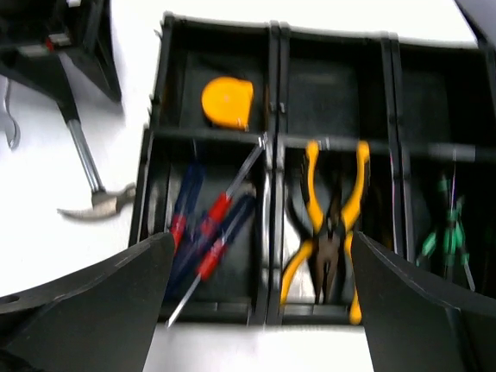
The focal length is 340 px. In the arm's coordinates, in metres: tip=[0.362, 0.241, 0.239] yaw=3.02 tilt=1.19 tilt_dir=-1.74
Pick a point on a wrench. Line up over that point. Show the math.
Wrench: at (9, 125)
Spot straight below the gripper: (246, 281)
Error right in the image ~ -0.271 m
Error up in the image ~ 0.165 m
Image right, in the arm's axes = (cos(yaw), sin(yaw)) = (cos(3.02), sin(3.02)) = (-0.993, 0.121)
Image up, in the arm's axes = (-sin(yaw), cos(yaw)) = (-0.121, -0.993)
Move = error right * image right + error up * image up = -0.271 * (-0.993, 0.121) + 0.165 * (-0.121, -0.993) = (0.249, -0.197) m
Target = tip + move = (0.362, 0.241) + (0.249, -0.197) = (0.611, 0.044) m
Length of the move = sqrt(0.249**2 + (-0.197)**2) = 0.318 m
Lined up before the move (within 0.02 m)? 0.318 >= 0.02, so no
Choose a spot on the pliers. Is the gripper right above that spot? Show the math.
Pliers: at (332, 227)
Spot straight below the gripper: (246, 281)
Error right in the image ~ 0.082 m
Error up in the image ~ 0.049 m
Image right, in the arm's axes = (cos(yaw), sin(yaw)) = (cos(3.02), sin(3.02)) = (-0.993, 0.121)
Image up, in the arm's axes = (-sin(yaw), cos(yaw)) = (-0.121, -0.993)
Move = error right * image right + error up * image up = 0.082 * (-0.993, 0.121) + 0.049 * (-0.121, -0.993) = (-0.087, -0.039) m
Target = tip + move = (0.362, 0.241) + (-0.087, -0.039) = (0.275, 0.202) m
Length of the move = sqrt((-0.087)**2 + (-0.039)**2) = 0.095 m
Lined up (within 0.02 m)? 0.095 >= 0.02, so no
